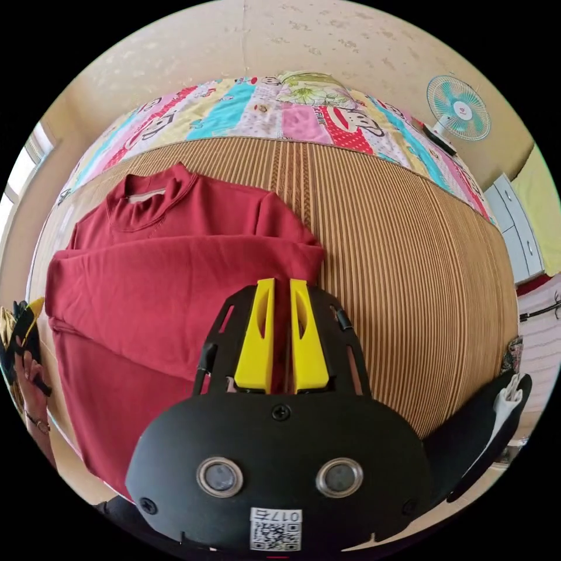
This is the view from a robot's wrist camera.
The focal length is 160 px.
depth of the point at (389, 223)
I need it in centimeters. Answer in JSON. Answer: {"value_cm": 19.3}
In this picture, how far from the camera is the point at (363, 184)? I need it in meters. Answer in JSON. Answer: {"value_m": 0.208}
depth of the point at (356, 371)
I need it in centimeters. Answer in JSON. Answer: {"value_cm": 6.2}
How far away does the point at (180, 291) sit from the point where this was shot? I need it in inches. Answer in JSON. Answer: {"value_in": 5.3}
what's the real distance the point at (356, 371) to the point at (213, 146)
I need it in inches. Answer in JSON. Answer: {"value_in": 13.9}
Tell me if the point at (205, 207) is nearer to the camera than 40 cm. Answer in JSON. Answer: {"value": true}
